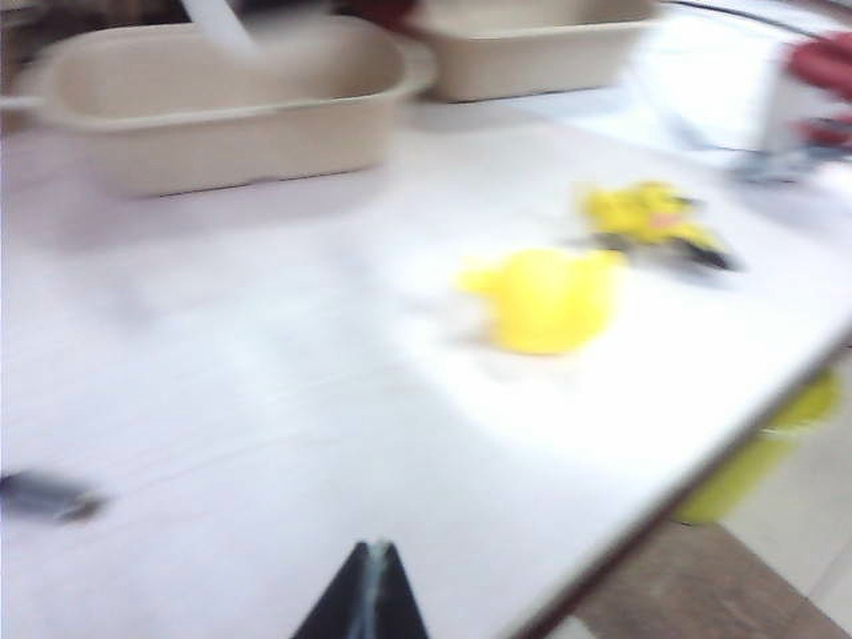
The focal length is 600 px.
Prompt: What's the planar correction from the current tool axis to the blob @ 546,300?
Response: Right by 4.9 centimetres; down by 2.3 centimetres.

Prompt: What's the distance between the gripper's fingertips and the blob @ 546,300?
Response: About 14.8 centimetres.

